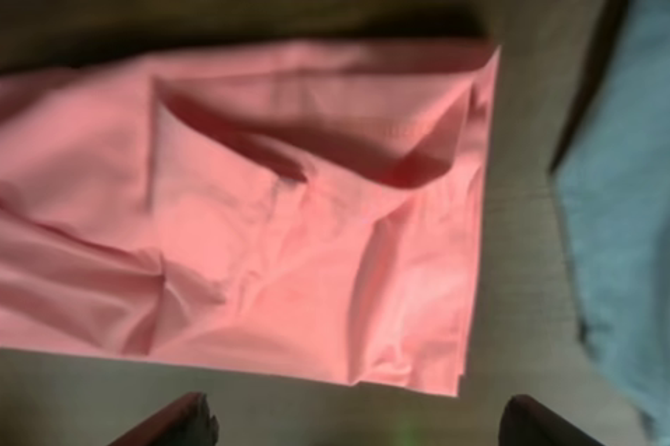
In the gripper frame, the vertical correction needed to align with the pink fabric at 199,209 is 1.1 cm up.
For the fingertips to be even with the pink fabric at 199,209, the arm must advance 9.9 cm.
Relative to the end effector, the pink fabric at 199,209 falls on the left.
